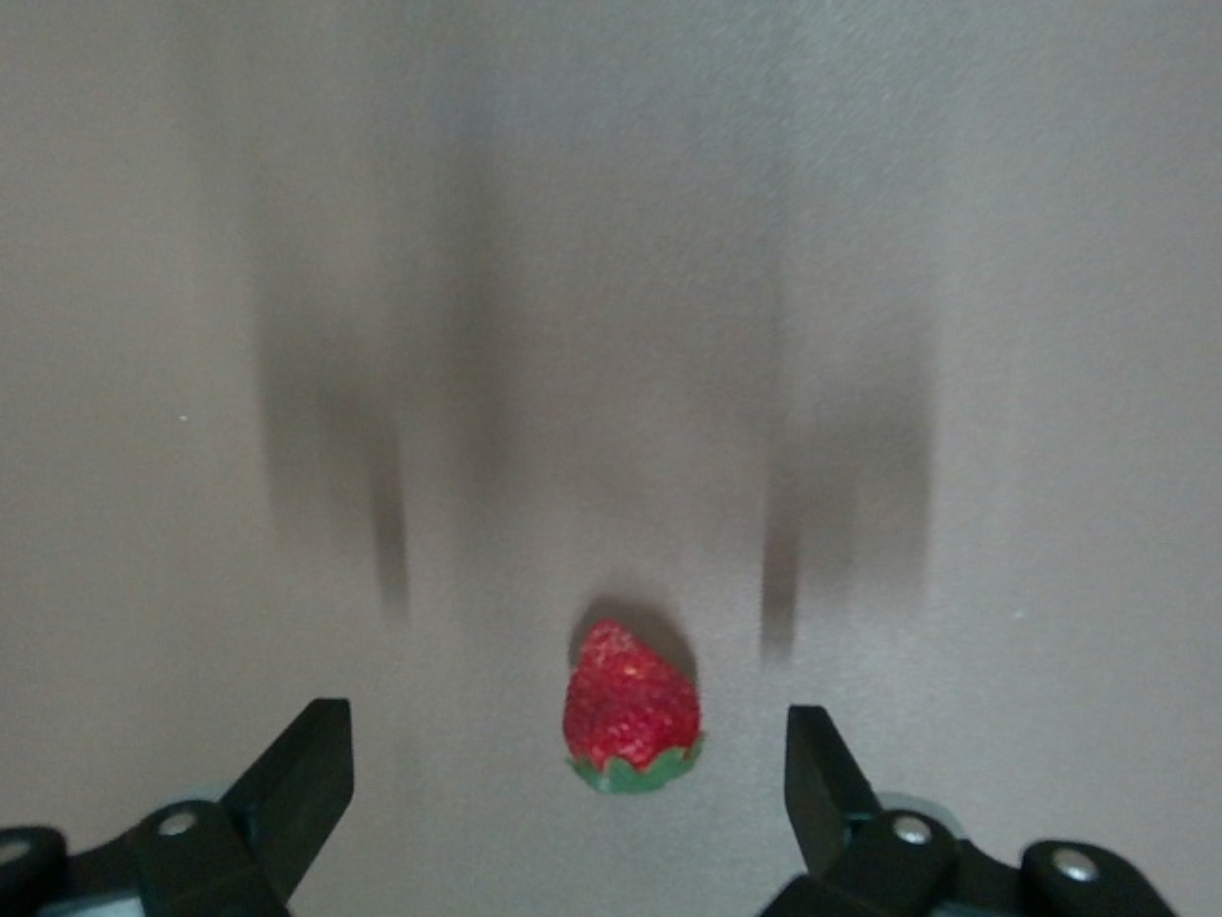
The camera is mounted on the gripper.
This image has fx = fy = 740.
The span of the strawberry at x=632, y=705 from edge to edge is 3.0 cm.
Measured from the camera, the strawberry at x=632, y=705 is 15.6 cm away.
